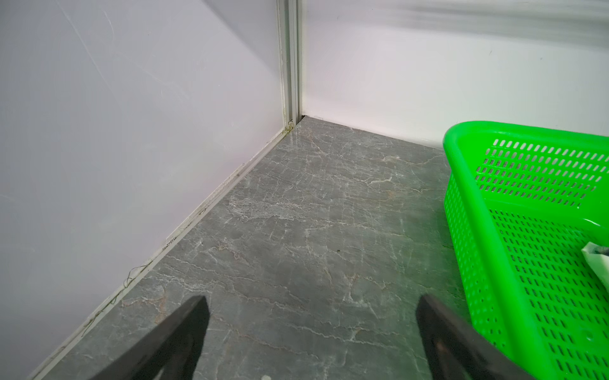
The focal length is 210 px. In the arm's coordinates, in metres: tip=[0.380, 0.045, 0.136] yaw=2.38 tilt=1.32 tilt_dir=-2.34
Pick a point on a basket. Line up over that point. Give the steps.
Basket: pixel (527, 199)
Going straight down, the gripper lands at: (302, 375)
Gap right in the image: about 0.305 m
Gap up in the image: about 0.166 m
Image right, in the arm's axes = (cos(yaw), sin(yaw)) = (cos(2.38), sin(2.38)) = (-0.724, 0.690)
Image up, in the arm's axes = (-sin(yaw), cos(yaw)) = (-0.690, -0.724)
Move = gap right * image right + gap up * image up = 0.305 * (-0.724, 0.690) + 0.166 * (-0.690, -0.724) = (-0.335, 0.090) m
New position = tip + move = (0.380, 0.045) + (-0.335, 0.090) = (0.045, 0.135) m
Length of the move = sqrt((-0.335)^2 + 0.090^2) = 0.347 m
Lined up already (within 0.02 m)? 0.347 >= 0.02, so no
